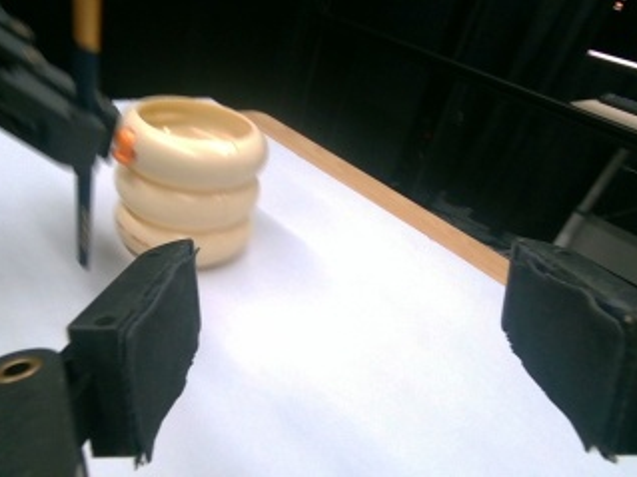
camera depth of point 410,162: 159.2cm
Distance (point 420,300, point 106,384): 31.9cm
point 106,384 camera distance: 6.6cm
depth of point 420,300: 36.1cm
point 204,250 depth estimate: 30.6cm
